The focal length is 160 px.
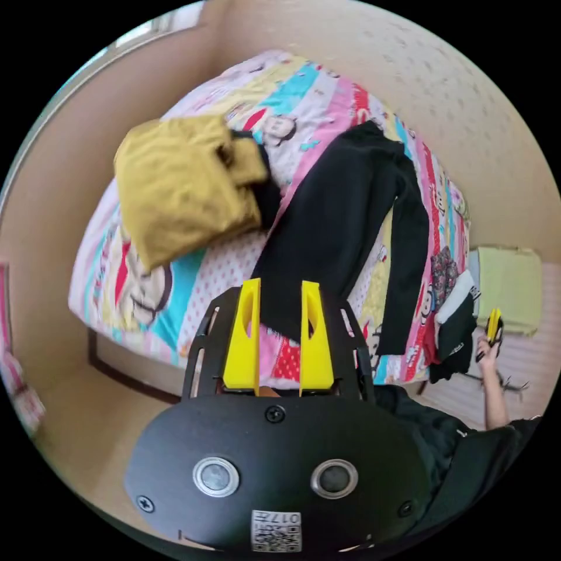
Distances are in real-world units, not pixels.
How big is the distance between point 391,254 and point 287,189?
20.31 inches

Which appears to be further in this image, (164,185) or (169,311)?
(169,311)

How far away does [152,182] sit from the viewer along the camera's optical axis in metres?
0.244

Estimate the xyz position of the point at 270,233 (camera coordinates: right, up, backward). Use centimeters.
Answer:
(-3.8, 15.2, -45.7)

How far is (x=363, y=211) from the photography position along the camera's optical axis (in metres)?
0.526

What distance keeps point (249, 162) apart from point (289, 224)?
209 millimetres

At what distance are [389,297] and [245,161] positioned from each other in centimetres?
71.9

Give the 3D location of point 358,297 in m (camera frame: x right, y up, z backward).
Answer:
(0.282, -0.041, -0.576)

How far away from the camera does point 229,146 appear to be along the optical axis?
11.12 inches

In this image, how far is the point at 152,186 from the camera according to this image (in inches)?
9.62

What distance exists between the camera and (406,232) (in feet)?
2.102

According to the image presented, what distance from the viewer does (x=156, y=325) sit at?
0.356m

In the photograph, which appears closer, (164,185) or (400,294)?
(164,185)

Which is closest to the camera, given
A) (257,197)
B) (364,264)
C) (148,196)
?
(148,196)

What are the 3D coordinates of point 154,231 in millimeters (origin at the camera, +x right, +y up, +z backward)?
(-275, 118, -274)

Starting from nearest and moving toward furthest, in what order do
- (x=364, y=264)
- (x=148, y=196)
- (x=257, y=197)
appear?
(x=148, y=196), (x=257, y=197), (x=364, y=264)

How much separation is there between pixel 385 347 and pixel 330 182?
728mm

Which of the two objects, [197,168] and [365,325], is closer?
[197,168]

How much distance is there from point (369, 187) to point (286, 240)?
437mm

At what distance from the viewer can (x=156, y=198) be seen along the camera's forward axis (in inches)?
9.99

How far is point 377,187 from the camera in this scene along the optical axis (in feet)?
1.841

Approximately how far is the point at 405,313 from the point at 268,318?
69.8cm

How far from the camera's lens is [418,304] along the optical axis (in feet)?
2.425
